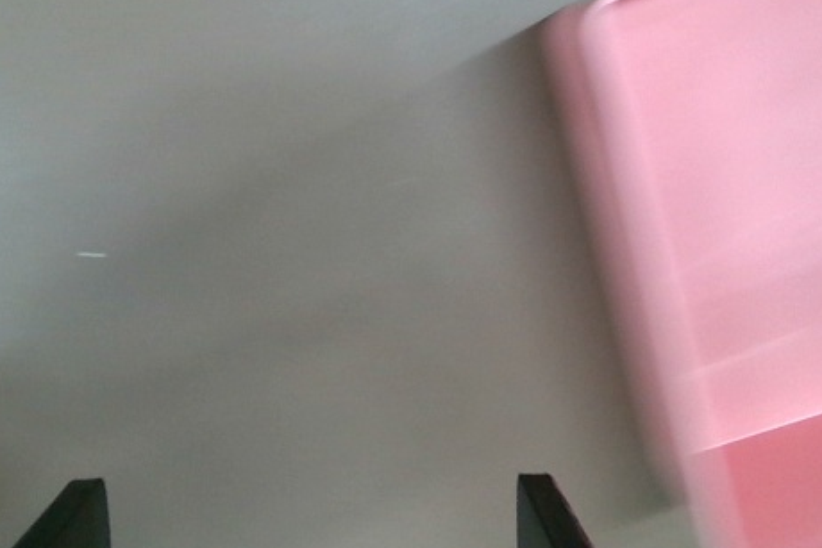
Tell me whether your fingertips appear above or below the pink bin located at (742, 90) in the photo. below
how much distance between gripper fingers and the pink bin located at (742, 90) about 13.6 in
